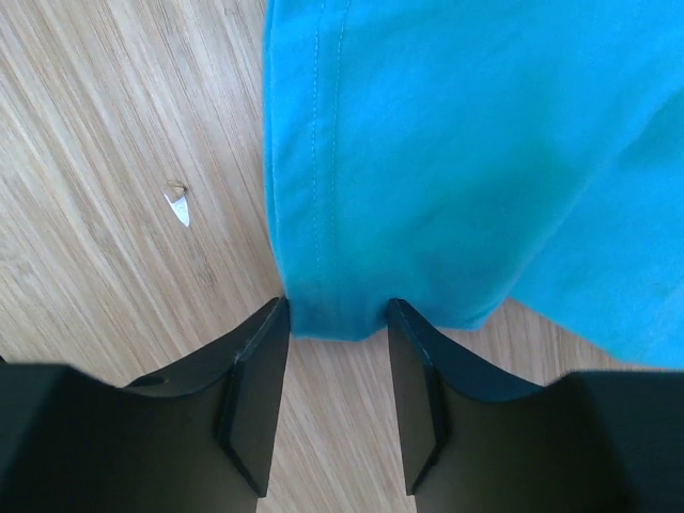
(1) How much distance lies between the turquoise shirt at pixel (470, 149) and the spot at pixel (180, 108), point to point? Round it.
Solution: 0.09 meters.
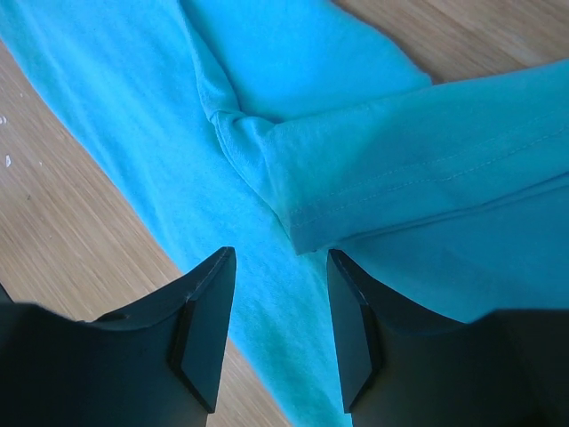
(2) How much distance lies between the spot at pixel (399, 386) and the spot at pixel (316, 75), point to point? Round it.
Solution: 0.12 meters.
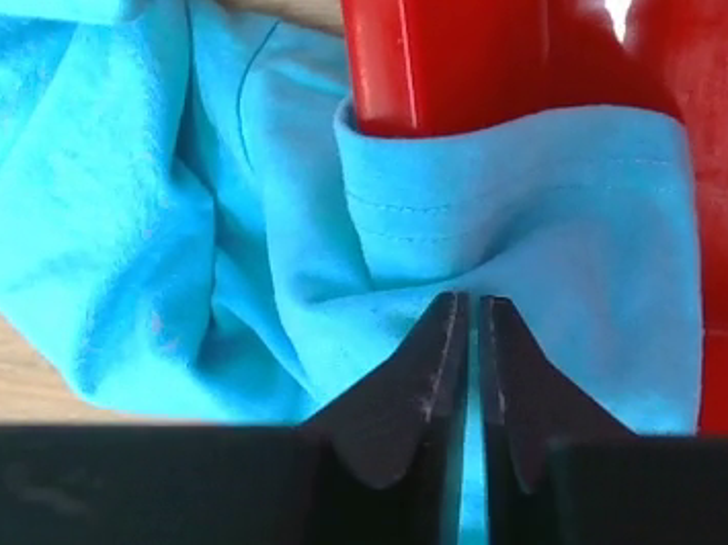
(3) How much distance lies between the turquoise-blue t-shirt at pixel (48, 111) and the spot at pixel (327, 294), point to point? Round it.
Solution: 0.10 meters.
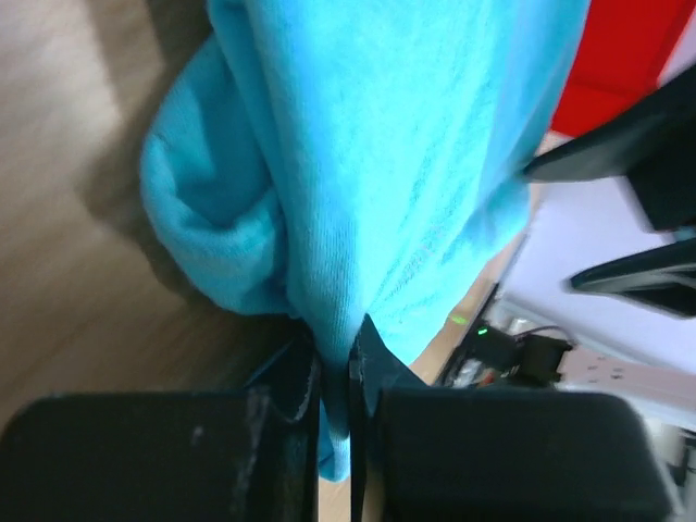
(4) How much distance lies between the turquoise-blue t-shirt at pixel (413, 163) and the spot at pixel (480, 351), point to point? Round it.
Solution: 0.55 meters.
